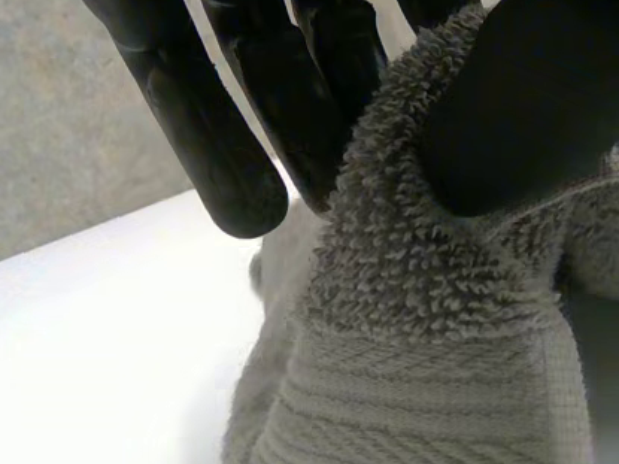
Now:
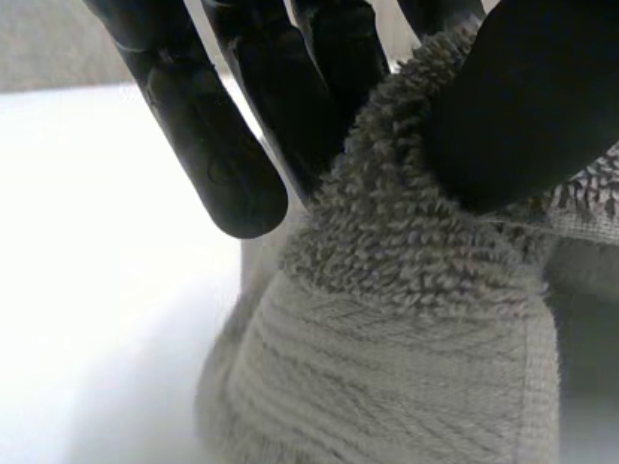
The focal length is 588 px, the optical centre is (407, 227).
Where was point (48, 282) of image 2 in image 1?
[93, 443]
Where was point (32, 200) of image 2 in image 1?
[58, 359]
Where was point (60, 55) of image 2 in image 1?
[56, 204]
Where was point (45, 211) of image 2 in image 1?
[74, 366]
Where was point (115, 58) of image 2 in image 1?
[109, 192]
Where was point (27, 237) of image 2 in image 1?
[62, 400]
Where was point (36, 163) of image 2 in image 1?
[55, 318]
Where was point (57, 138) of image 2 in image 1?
[70, 286]
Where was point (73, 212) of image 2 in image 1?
[103, 360]
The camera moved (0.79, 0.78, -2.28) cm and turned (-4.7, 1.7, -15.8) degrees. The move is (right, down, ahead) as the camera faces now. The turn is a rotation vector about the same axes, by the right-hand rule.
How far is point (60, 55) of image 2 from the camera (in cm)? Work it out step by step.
In image 1: (56, 204)
Lens distortion: small
Corrected for the turn = (56, 204) rotated by (4.7, -1.7, 15.8) degrees = (54, 55)
Shift in x = 54 - 60 = -6 px, too small to triangulate
Depth ≈ 60.5 cm
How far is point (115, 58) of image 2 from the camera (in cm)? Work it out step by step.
In image 1: (109, 192)
Lens distortion: small
Corrected for the turn = (109, 192) rotated by (4.7, -1.7, 15.8) degrees = (111, 58)
Shift in x = 111 - 115 = -4 px, too small to triangulate
Depth ≈ 62.2 cm
